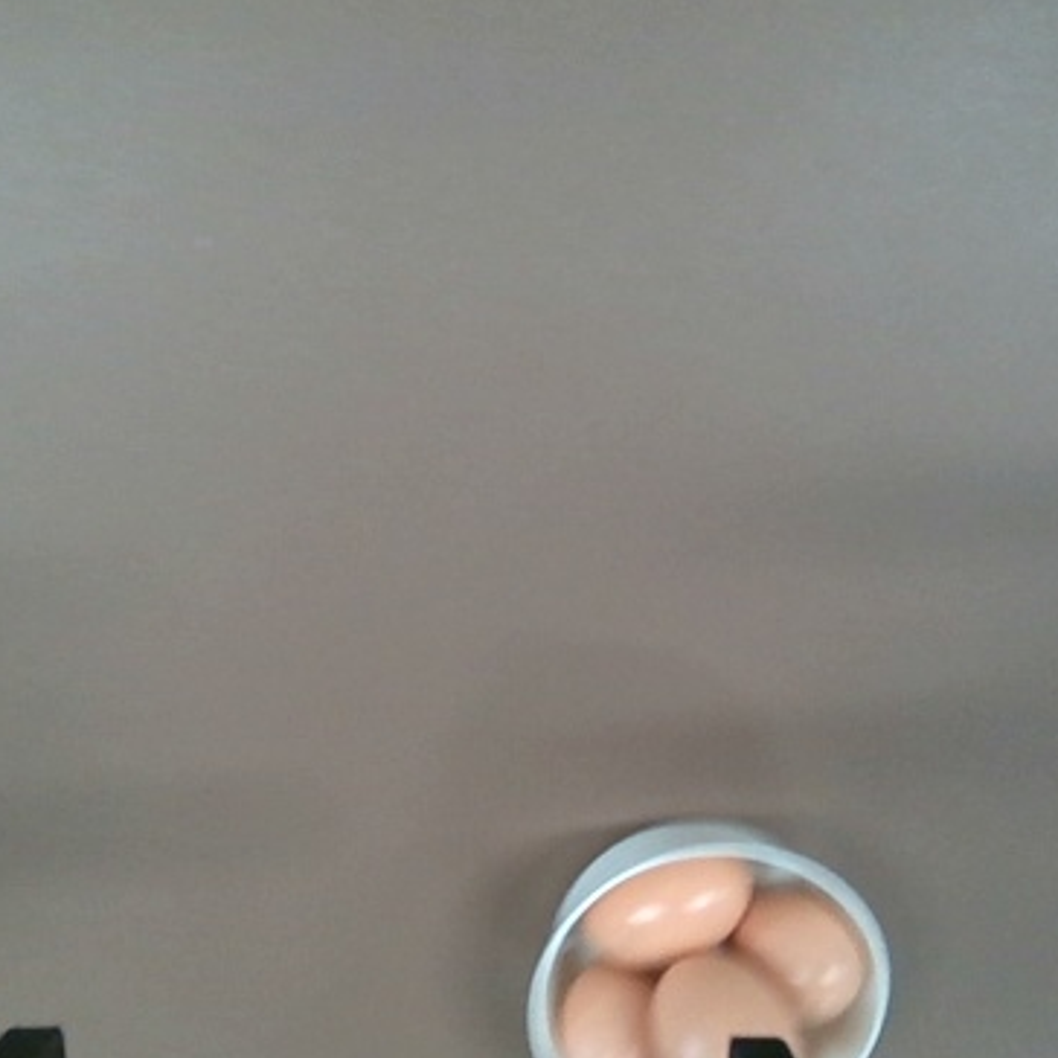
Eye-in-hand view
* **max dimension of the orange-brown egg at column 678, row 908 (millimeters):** 59
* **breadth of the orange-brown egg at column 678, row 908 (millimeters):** 30
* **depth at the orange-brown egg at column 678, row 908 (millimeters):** 375
